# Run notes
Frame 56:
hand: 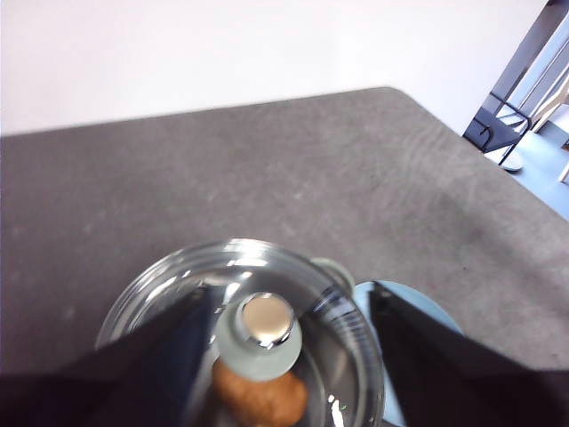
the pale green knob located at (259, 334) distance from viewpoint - 30.3 centimeters.
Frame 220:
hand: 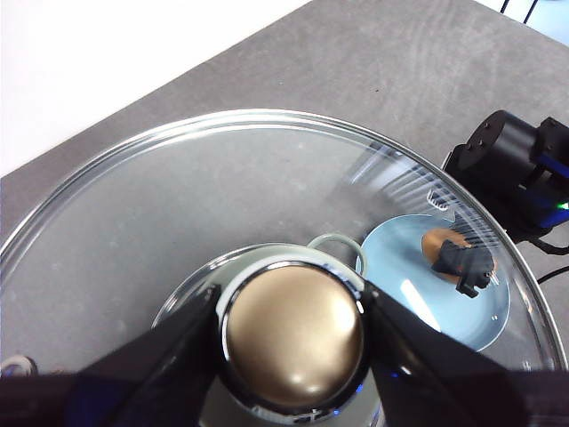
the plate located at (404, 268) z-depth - 54.9 centimeters.
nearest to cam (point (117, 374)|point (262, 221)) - Point (117, 374).
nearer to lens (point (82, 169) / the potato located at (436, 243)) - Point (82, 169).
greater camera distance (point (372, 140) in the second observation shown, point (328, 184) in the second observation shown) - Point (328, 184) in the second observation shown.
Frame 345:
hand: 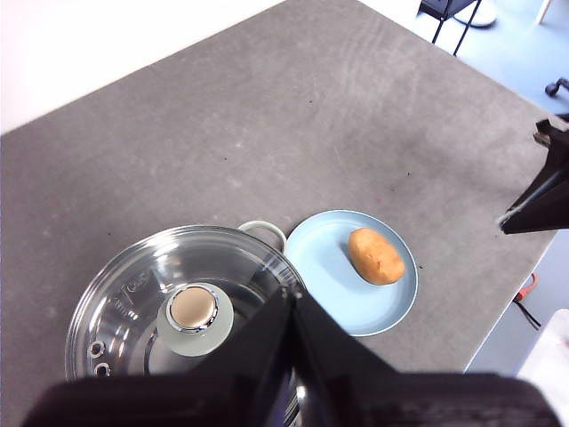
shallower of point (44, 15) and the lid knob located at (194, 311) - The lid knob located at (194, 311).
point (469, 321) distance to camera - 58.7 centimeters.
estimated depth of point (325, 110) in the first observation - 96.0 centimeters.
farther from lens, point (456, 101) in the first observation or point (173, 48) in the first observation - Point (456, 101) in the first observation.
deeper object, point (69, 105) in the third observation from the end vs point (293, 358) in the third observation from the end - Point (69, 105) in the third observation from the end.
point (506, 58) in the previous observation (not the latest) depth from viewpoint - 79.2 centimeters.
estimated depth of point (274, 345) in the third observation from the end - 30.3 centimeters.
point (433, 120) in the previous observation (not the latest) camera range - 71.1 centimeters.
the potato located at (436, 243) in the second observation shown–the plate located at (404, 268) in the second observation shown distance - 6.0 centimeters.
